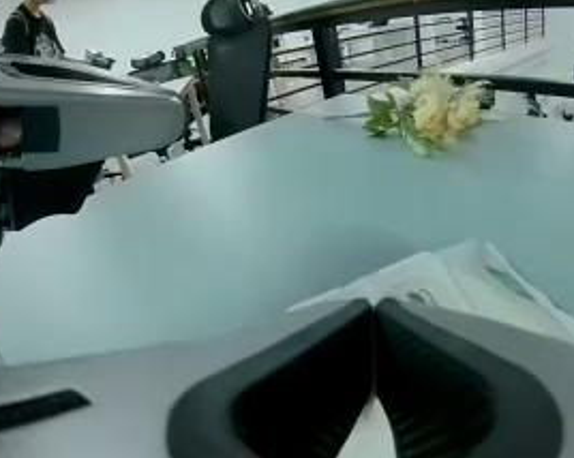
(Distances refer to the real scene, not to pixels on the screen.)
Q1. Kindly provide the distance between point (566, 257) and point (129, 266).
A1. 41 cm

Q2. hey which is further back, point (461, 257) or point (358, 5)
A2. point (358, 5)

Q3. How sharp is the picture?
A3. It is rather soft and low in detail, especially in the background.

Q4. Kindly provide the distance between point (165, 108) and the point at (467, 281).
A4. 18 cm

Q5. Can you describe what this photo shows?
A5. A dark-tipped gripper is in front of a pale blue-grey table holding a white item and some yellow flowers, with another grey machine arm, a dark railing and part of a person beyond.

Q6. The point at (467, 281) — depth?
A6. 16 cm

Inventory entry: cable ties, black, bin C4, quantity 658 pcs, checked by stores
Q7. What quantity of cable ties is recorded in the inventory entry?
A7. 658 pcs

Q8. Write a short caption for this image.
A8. A robot gripper reaches over a pale table with a bunch of yellow flowers on it.

